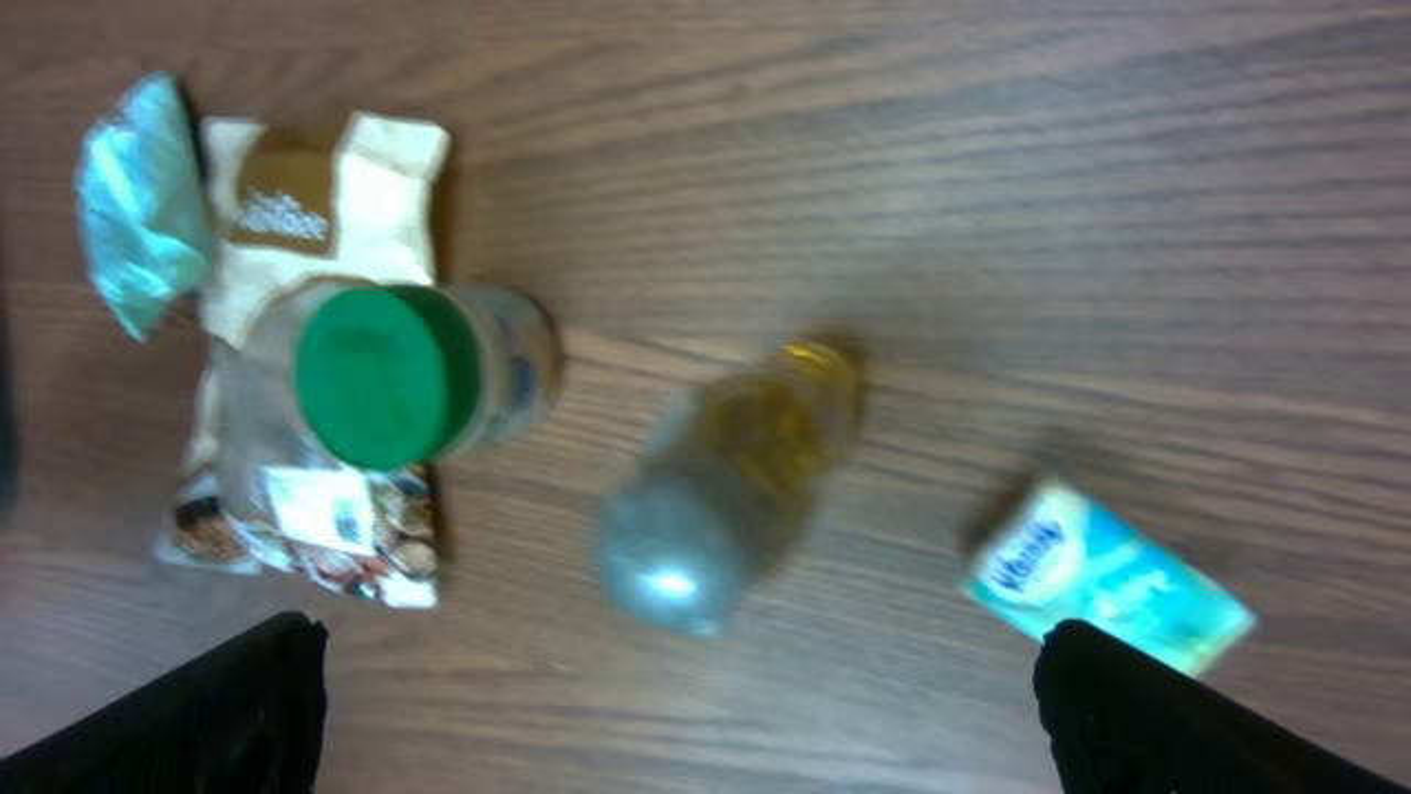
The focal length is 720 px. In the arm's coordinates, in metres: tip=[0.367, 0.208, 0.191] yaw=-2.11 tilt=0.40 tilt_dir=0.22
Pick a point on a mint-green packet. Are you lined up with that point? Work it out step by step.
Mint-green packet: pixel (1065, 565)
Where the gripper would land: (771, 533)
Offset right in the image ≈ 0.080 m
Offset up in the image ≈ -0.042 m
Image right, in the arm's axes = (cos(yaw), sin(yaw)) = (cos(-2.11), sin(-2.11)) = (-0.513, -0.858)
Image up, in the arm's axes = (-sin(yaw), cos(yaw)) = (0.858, -0.513)
Move = offset right · image right + offset up · image up = 0.080 · (-0.513, -0.858) + (-0.042) · (0.858, -0.513) = (-0.077, -0.047) m
Goal = tip + move = (0.367, 0.208) + (-0.077, -0.047) = (0.290, 0.161) m
Distance to move = √((-0.077)² + (-0.047)²) = 0.090 m
Lined up (within 0.02 m)? 0.090 ≥ 0.02, so no
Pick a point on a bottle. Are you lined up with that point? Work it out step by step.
Bottle: pixel (702, 519)
Where the gripper would land: (771, 533)
Offset right in the image ≈ -0.010 m
Offset up in the image ≈ 0.007 m
Image right, in the arm's axes = (cos(yaw), sin(yaw)) = (cos(-2.11), sin(-2.11)) = (-0.513, -0.858)
Image up, in the arm's axes = (-sin(yaw), cos(yaw)) = (0.858, -0.513)
Move = offset right · image right + offset up · image up = -0.010 · (-0.513, -0.858) + 0.007 · (0.858, -0.513) = (0.011, 0.005) m
Goal = tip + move = (0.367, 0.208) + (0.011, 0.005) = (0.378, 0.213) m
Distance to move = √(0.011² + 0.005²) = 0.012 m
Lined up (within 0.02 m)? 0.012 < 0.02, so yes
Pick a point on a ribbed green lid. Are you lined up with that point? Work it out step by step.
Ribbed green lid: pixel (389, 349)
Where the gripper would land: (771, 533)
Offset right in the image ≈ -0.145 m
Offset up in the image ≈ 0.028 m
Image right, in the arm's axes = (cos(yaw), sin(yaw)) = (cos(-2.11), sin(-2.11)) = (-0.513, -0.858)
Image up, in the arm's axes = (-sin(yaw), cos(yaw)) = (0.858, -0.513)
Move = offset right · image right + offset up · image up = -0.145 · (-0.513, -0.858) + 0.028 · (0.858, -0.513) = (0.098, 0.110) m
Goal = tip + move = (0.367, 0.208) + (0.098, 0.110) = (0.465, 0.318) m
Distance to move = √(0.098² + 0.110²) = 0.147 m
Lined up (within 0.02 m)? 0.147 ≥ 0.02, so no
